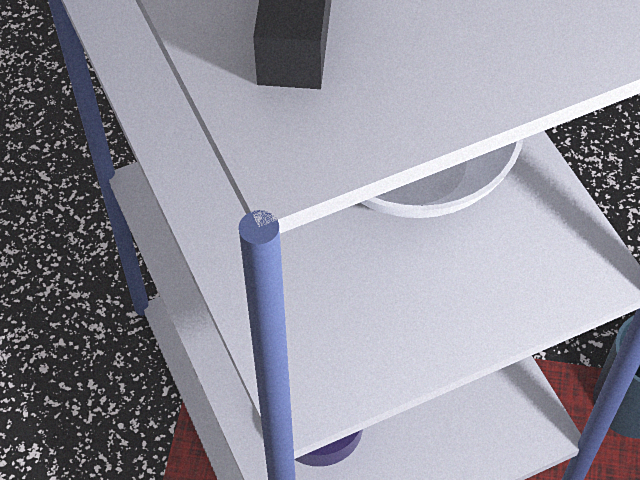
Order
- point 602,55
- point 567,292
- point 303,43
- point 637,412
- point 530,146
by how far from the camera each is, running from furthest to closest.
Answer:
point 637,412, point 530,146, point 567,292, point 602,55, point 303,43

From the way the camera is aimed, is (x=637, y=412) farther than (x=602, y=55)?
Yes

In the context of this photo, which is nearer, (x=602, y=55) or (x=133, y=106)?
(x=602, y=55)

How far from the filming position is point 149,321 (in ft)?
3.494

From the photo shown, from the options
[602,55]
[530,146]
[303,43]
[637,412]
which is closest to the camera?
[303,43]

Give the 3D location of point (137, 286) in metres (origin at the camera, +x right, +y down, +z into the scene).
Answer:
(-0.157, 0.040, 1.036)

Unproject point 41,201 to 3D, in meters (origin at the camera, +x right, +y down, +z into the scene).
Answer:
(-0.266, -0.037, 1.148)

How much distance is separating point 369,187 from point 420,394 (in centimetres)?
20.2

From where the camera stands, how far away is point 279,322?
1.464ft

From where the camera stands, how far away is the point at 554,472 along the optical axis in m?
0.996

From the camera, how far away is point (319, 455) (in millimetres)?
763

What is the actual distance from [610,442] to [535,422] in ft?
0.799

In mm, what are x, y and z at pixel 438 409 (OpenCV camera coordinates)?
(79, 113, 800)

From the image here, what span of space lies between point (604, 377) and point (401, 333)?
17.16 inches

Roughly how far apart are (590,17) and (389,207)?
0.584 ft

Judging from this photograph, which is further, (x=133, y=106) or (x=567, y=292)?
(x=133, y=106)

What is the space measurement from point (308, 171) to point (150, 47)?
323 mm

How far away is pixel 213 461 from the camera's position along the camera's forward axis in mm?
994

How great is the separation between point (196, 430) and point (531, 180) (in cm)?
46.2

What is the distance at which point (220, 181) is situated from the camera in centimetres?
65.5

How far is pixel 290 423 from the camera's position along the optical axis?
1.737 ft

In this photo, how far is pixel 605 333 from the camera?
3.505ft

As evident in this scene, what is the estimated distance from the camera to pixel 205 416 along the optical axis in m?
1.016
